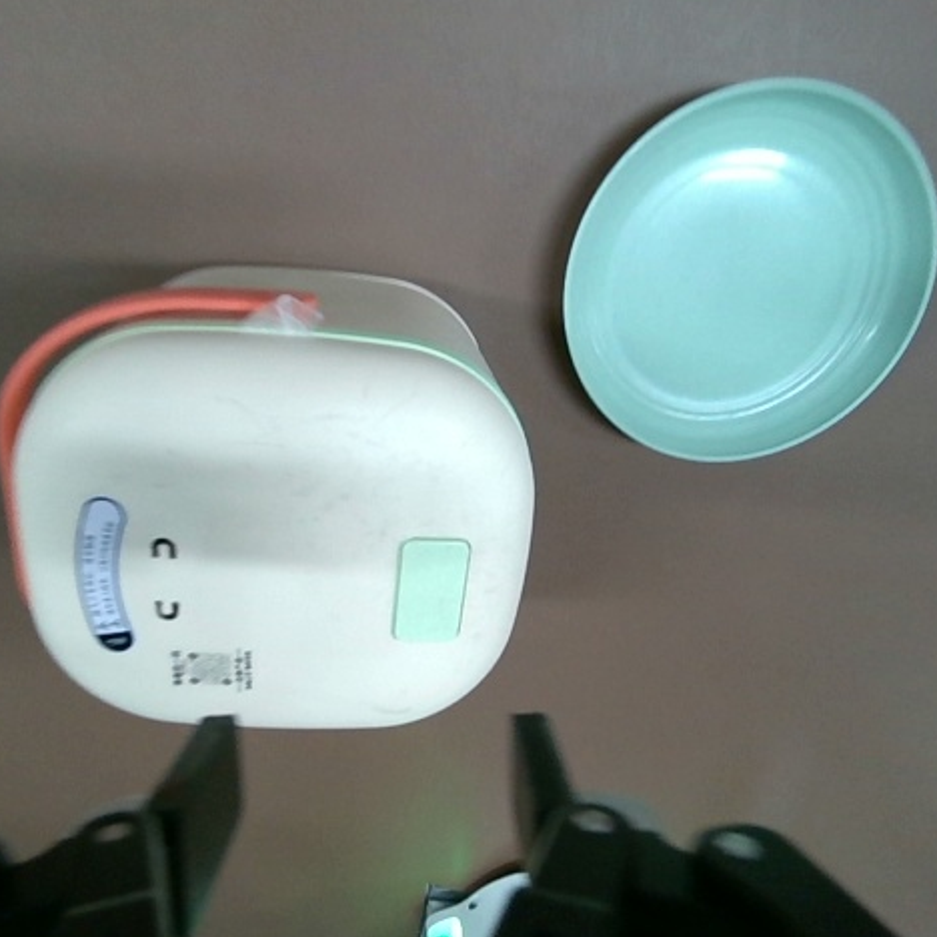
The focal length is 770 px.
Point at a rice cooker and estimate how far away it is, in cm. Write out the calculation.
Position in the image: (259, 521)
Opposite edges: (7, 497), (533, 497)
Apparent size = 533 - 7 = 526 px
Actual size ~ 18.6 cm
Distance from the camera = focal length * actual size / apparent size = 770 * 18.6 / 526 = 27.2 cm
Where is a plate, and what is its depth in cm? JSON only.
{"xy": [757, 267], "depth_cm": 41.8}
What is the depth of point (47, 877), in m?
0.095
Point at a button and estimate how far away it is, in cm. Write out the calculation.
Position in the image: (431, 589)
Opposite edges: (395, 587), (465, 593)
Apparent size = sqrt((465 - 395)**2 + (593 - 587)**2) = 70 px
Actual size ~ 2.6 cm
Distance from the camera = focal length * actual size / apparent size = 770 * 2.6 / 70 = 28.6 cm
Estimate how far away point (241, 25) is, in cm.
36.1
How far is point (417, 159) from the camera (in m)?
0.390
